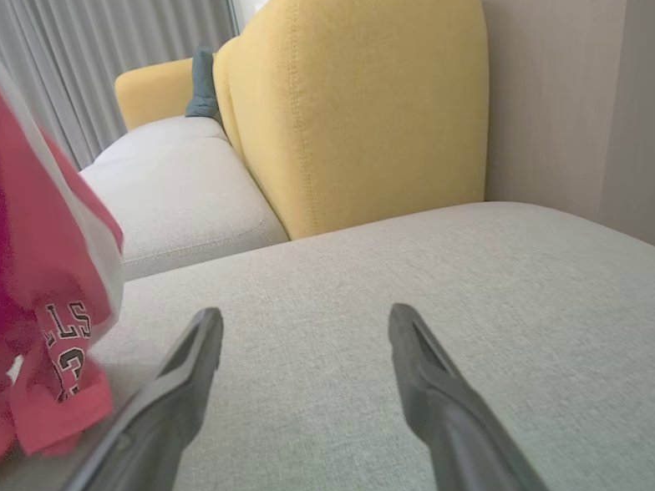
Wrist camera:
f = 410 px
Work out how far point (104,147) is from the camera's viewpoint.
about 3527 mm
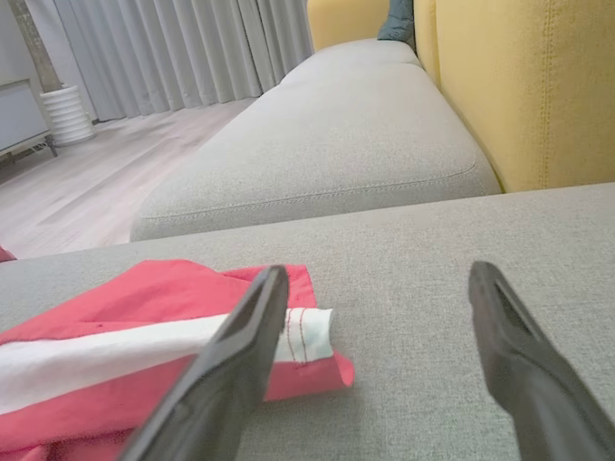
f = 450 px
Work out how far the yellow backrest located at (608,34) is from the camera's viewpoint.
about 431 mm
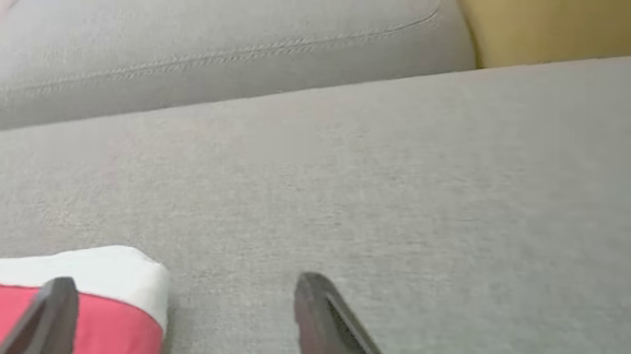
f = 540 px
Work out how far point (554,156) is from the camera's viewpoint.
about 304 mm
